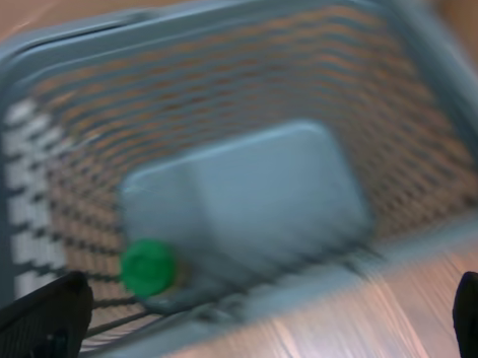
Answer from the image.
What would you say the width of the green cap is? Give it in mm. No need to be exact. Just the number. 65
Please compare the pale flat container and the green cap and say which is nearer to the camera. green cap
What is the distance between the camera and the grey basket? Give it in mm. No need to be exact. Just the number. 340
